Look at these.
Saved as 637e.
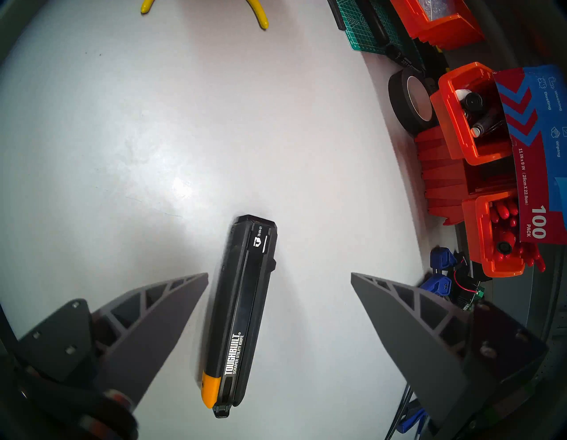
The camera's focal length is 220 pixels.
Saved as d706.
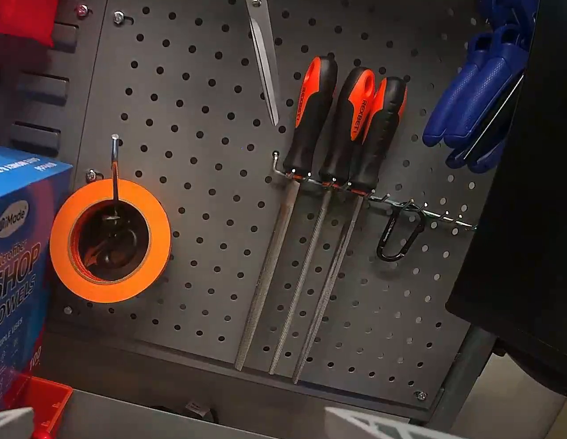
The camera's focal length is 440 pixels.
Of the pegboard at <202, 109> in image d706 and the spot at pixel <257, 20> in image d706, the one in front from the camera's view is the spot at pixel <257, 20> in image d706.
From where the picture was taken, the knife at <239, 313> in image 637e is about 0.16 meters away.
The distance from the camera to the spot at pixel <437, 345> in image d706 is 0.51 meters.
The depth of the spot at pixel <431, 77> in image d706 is 0.46 meters.
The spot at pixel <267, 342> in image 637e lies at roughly 0.20 meters from the camera.
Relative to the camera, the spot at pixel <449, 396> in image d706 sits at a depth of 0.52 meters.
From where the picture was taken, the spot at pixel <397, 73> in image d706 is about 0.45 meters away.
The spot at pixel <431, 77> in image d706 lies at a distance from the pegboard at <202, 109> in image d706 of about 0.22 meters.
